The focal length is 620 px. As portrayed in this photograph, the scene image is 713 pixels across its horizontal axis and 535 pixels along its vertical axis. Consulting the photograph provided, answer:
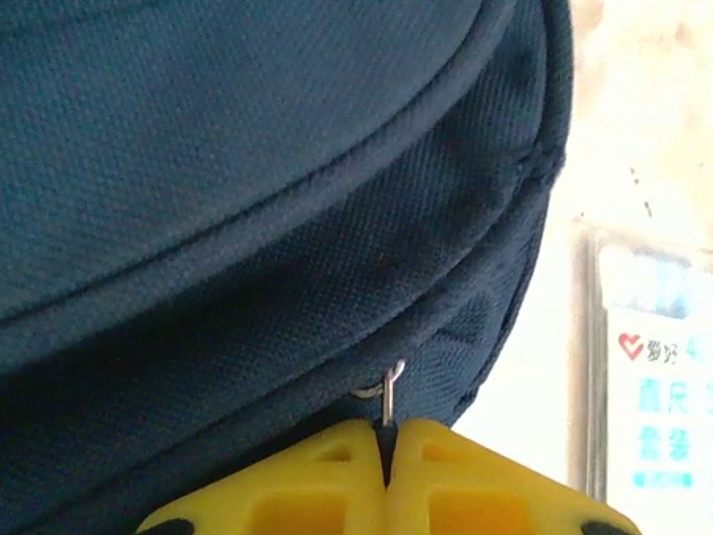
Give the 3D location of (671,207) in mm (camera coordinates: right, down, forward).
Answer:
(122, -23, 233)

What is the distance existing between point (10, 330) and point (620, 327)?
0.617 ft

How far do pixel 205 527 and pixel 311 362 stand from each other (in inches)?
0.93

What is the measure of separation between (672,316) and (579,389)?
0.05m

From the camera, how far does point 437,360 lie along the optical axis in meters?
0.10

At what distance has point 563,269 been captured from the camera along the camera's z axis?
20.7 cm

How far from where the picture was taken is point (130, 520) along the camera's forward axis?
7.6 centimetres

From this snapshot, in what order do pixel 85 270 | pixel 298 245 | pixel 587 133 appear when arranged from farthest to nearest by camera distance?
pixel 587 133 → pixel 298 245 → pixel 85 270

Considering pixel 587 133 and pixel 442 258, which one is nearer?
pixel 442 258

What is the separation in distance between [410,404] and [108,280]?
0.185ft

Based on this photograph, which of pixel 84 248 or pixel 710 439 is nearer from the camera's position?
pixel 84 248

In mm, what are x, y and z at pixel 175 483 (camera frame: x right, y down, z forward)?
(-22, 26, 78)

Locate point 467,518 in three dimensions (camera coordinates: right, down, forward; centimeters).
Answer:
(1.3, 2.9, 7.4)

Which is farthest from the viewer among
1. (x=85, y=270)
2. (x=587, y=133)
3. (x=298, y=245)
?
(x=587, y=133)

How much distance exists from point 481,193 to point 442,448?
0.04 metres

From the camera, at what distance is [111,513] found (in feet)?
0.25

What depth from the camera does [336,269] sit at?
86 mm

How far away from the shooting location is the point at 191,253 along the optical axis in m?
0.07

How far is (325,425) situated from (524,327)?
12.2 centimetres

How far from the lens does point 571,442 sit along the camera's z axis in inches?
7.83

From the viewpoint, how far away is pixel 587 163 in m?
0.22

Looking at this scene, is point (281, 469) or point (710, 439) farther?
point (710, 439)

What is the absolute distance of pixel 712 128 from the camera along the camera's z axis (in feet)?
0.82
